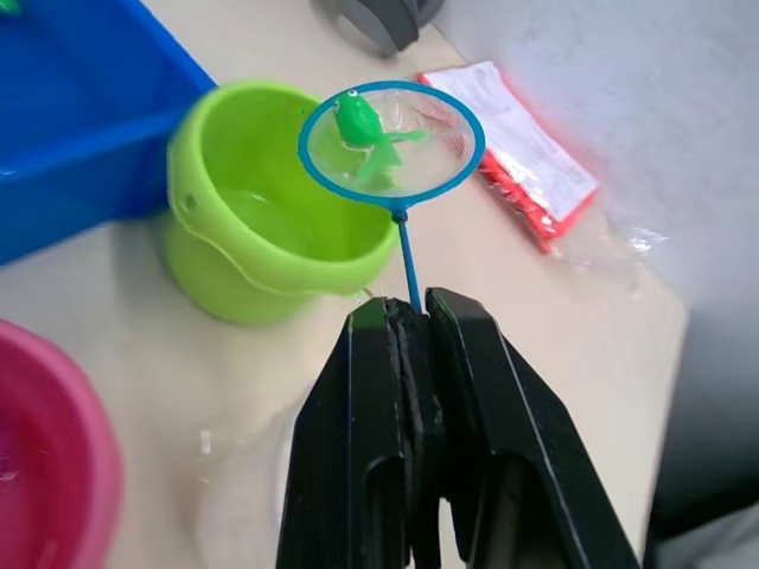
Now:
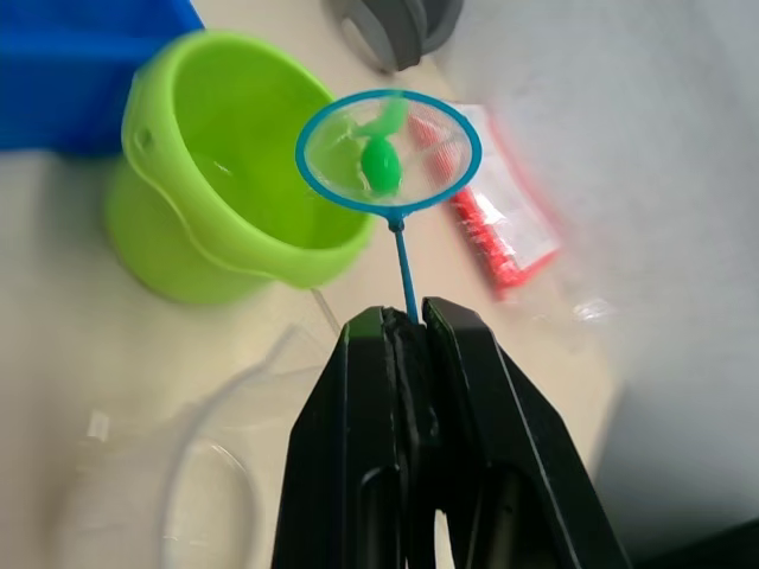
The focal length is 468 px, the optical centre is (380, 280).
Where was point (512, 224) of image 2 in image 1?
[540, 177]
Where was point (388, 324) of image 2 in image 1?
on the gripper
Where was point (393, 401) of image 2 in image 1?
on the gripper
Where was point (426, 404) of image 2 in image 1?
on the gripper
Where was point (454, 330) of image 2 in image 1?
on the gripper
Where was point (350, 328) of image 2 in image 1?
on the gripper
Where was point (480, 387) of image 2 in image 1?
on the gripper
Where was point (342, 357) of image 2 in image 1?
on the gripper
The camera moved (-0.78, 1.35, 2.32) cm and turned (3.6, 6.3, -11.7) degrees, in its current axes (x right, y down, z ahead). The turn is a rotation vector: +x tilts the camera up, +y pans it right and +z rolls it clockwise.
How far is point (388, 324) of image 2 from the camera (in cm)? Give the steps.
In image 1: it moves with the camera, so can't triangulate
Estimated depth: about 8.0 cm
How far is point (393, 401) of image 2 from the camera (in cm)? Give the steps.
In image 1: it moves with the camera, so can't triangulate
Estimated depth: about 6.2 cm
